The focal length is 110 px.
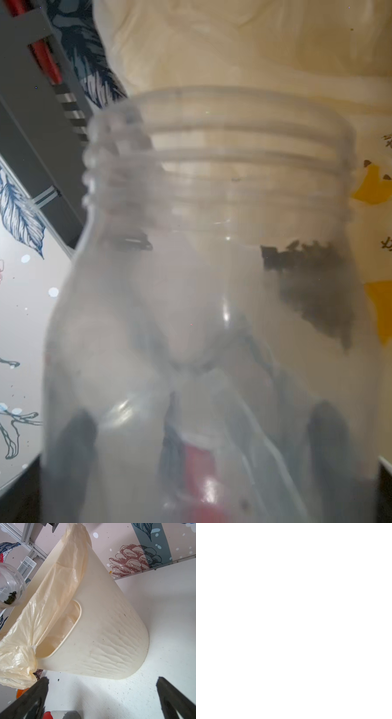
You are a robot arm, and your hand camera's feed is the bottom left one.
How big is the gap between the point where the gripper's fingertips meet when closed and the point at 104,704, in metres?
0.30

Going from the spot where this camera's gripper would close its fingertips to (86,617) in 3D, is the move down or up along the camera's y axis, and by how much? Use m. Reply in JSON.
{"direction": "up", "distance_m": 0.054}

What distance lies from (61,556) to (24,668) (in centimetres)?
13.4

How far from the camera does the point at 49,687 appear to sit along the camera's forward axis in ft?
1.86

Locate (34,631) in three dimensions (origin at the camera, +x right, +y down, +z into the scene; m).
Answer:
(-0.069, 0.010, 0.122)

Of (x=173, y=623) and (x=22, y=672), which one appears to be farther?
(x=173, y=623)

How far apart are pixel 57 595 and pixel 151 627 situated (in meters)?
0.30

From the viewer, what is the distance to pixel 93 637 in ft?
0.56

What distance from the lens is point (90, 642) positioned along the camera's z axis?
17.2 centimetres

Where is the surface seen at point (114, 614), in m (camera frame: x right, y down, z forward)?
(0.029, -0.011, 0.192)

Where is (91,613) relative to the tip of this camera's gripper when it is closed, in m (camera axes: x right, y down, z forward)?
(-0.012, -0.059, 0.061)

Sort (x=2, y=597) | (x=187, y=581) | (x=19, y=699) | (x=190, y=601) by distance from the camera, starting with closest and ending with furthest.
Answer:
(x=19, y=699), (x=2, y=597), (x=190, y=601), (x=187, y=581)

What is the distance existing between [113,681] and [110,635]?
0.693 feet

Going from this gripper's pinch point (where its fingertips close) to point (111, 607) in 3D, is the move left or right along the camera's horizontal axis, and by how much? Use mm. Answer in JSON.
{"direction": "right", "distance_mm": 19}

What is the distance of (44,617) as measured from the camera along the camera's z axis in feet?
0.39

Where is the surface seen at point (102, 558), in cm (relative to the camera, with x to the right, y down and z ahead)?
(2.2, -29.4, 54.8)

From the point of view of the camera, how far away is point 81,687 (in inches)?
16.37

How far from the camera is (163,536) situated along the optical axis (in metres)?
0.36

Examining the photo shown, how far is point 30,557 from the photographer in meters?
0.66

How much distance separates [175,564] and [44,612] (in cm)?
44.3

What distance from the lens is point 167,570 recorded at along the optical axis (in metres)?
0.38

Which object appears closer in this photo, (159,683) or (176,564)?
(159,683)

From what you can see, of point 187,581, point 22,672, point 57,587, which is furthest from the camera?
point 187,581

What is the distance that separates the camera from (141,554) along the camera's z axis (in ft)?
1.46

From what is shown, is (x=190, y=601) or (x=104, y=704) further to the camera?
(x=104, y=704)

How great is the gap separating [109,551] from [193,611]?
15.95 inches

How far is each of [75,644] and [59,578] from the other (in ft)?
0.28
